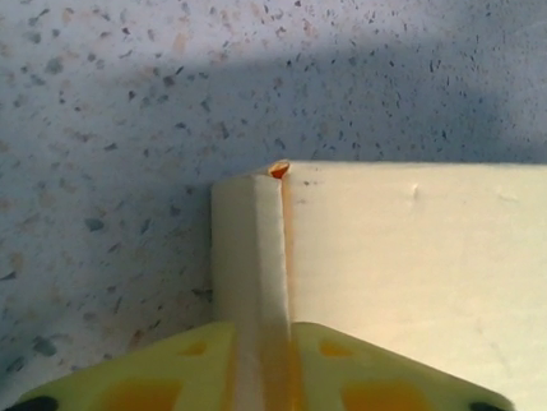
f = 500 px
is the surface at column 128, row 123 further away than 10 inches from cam No.
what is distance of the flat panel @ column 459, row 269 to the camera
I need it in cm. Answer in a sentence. The flat panel @ column 459, row 269 is at a depth of 11.6 centimetres.
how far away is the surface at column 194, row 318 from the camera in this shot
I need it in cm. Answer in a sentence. Along the camera's viewing axis, the surface at column 194, row 318 is 12.6 centimetres out.
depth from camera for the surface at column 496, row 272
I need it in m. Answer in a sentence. The z-distance from the camera to the surface at column 496, row 272 is 0.120 metres.
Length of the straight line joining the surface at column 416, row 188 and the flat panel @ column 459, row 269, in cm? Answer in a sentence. Going straight from the surface at column 416, row 188 to the flat panel @ column 459, row 269 covers 2.2 centimetres.
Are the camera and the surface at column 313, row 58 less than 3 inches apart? No.
